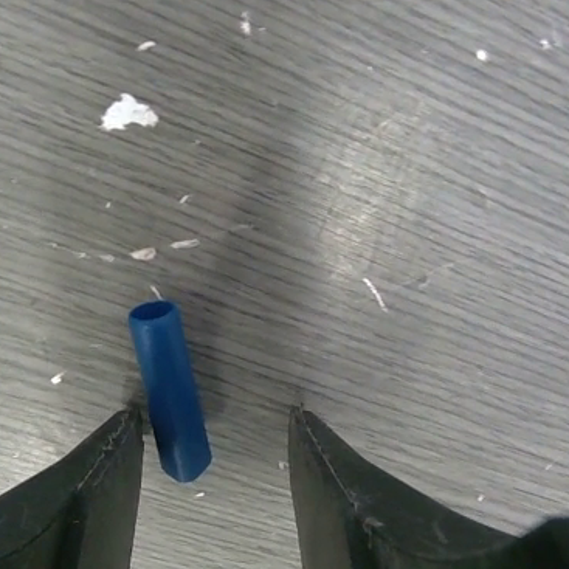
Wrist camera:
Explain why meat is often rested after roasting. Resting helps the meat hold on to its juices when it is carved.
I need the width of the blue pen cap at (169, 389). 0.4 inches
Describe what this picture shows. A small blue tube, open at one end, lies between two dark gripper fingers on a worn grey wood-grain surface with white chips and scuffs.
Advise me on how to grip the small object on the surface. Gently, across its sides.
